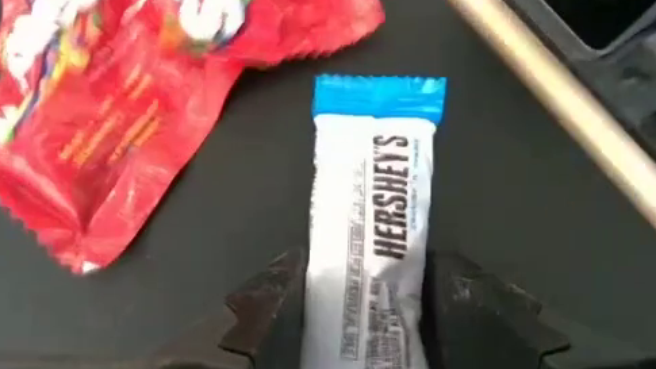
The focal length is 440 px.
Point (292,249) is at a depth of 10.2cm.
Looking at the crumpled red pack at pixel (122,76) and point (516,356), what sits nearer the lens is point (516,356).
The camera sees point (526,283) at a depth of 11.0cm.
